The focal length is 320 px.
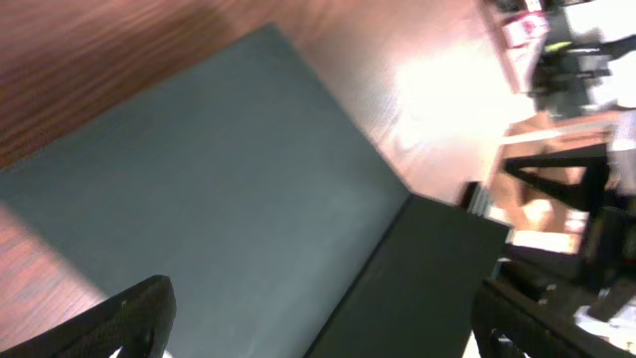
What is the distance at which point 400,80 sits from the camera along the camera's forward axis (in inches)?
19.43

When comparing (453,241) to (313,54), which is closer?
(453,241)

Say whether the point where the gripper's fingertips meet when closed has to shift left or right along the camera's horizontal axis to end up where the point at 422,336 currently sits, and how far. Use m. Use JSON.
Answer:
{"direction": "right", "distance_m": 0.064}

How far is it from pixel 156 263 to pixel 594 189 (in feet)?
1.096

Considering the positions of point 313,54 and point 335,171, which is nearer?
point 335,171

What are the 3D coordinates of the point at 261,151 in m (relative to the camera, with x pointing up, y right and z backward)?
(0.019, -0.040, -0.219)

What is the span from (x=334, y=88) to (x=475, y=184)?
365 millimetres

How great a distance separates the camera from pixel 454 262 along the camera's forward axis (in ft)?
0.732

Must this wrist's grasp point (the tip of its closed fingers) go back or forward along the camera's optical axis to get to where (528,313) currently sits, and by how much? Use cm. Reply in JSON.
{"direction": "back", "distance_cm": 2.5}

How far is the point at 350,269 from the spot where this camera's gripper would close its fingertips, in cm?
15.6

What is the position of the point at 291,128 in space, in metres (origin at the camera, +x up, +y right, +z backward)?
(0.036, -0.021, -0.233)

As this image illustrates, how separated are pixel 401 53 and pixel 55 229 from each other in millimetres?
483

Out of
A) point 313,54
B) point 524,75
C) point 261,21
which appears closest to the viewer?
point 261,21

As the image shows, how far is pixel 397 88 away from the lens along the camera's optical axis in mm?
487

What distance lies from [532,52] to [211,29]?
3.116 feet

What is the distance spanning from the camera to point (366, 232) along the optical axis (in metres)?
0.258

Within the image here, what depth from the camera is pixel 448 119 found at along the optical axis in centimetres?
58.0

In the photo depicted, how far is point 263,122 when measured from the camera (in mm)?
222

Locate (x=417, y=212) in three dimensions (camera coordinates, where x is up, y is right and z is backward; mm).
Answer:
(-27, 79, -263)

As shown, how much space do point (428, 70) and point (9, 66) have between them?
0.527 m

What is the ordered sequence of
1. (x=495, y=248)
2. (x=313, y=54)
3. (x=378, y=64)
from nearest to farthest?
1. (x=495, y=248)
2. (x=313, y=54)
3. (x=378, y=64)

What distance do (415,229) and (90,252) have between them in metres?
0.212

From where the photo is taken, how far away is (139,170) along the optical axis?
0.178 metres

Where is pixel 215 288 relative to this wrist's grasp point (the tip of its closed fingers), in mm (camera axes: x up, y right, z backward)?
(-33, -63, -99)

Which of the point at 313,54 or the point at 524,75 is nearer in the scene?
the point at 313,54

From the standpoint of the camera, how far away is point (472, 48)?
0.664 m

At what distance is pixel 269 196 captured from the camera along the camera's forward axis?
0.715 feet
